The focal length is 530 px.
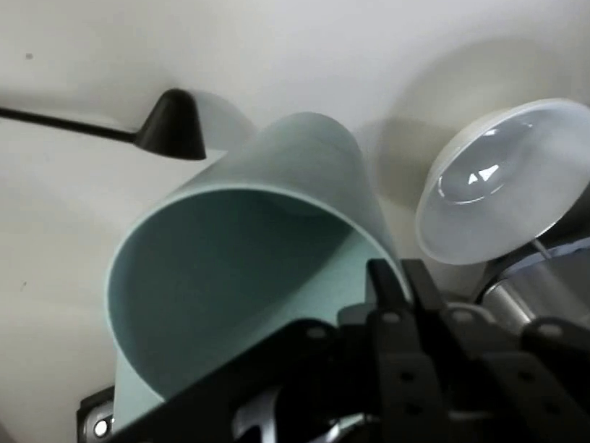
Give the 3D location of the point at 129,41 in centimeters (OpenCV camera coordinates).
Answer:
(-7.5, -8.1, 24.2)

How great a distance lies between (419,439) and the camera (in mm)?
79

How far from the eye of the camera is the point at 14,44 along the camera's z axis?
0.750 ft

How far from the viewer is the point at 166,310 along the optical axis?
174 millimetres

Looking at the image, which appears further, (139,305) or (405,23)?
(405,23)

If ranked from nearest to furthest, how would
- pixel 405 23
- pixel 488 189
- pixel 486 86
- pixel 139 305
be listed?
pixel 139 305 → pixel 405 23 → pixel 486 86 → pixel 488 189

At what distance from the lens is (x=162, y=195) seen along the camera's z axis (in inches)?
12.03

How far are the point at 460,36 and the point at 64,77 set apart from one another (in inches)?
8.14

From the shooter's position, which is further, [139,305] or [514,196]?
[514,196]

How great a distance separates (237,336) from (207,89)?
0.446 feet

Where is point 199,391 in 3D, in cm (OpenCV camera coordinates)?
(-1.8, 3.2, 9.9)

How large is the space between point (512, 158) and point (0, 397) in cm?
40.3

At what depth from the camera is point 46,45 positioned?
0.233 metres

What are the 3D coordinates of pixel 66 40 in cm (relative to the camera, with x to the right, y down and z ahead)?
(-9.9, -7.9, 23.4)

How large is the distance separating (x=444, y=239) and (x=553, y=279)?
8.1cm

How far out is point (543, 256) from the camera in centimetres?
38.9

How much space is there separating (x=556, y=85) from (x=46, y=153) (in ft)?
1.010

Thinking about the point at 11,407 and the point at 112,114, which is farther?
the point at 11,407

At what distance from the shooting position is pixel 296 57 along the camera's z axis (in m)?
0.273

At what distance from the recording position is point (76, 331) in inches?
14.20

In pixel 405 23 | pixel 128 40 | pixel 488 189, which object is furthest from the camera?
pixel 488 189

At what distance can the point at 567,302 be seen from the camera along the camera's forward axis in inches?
14.36

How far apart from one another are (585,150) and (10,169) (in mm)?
343
